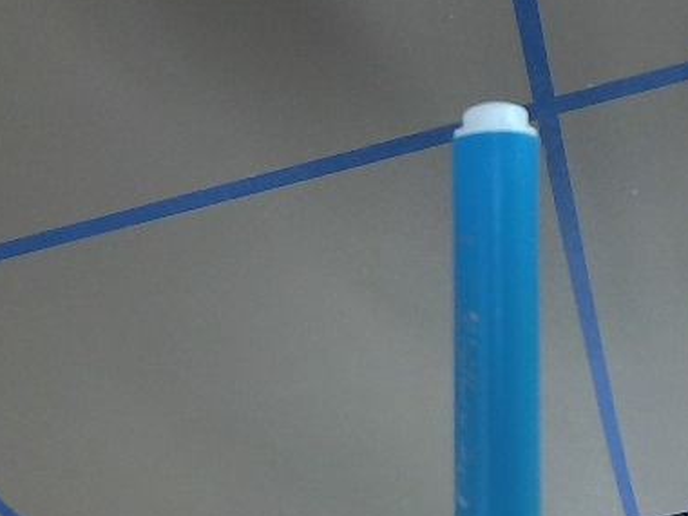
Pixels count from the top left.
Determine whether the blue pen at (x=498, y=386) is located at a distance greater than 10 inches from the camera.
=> no
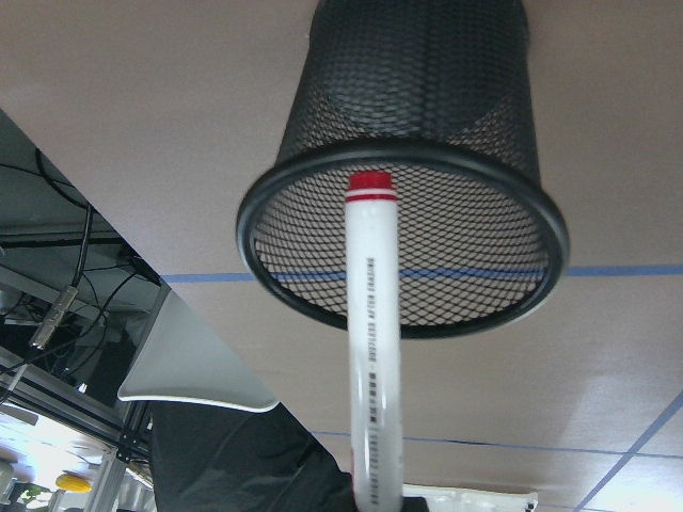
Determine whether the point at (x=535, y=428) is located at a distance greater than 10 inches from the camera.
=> yes
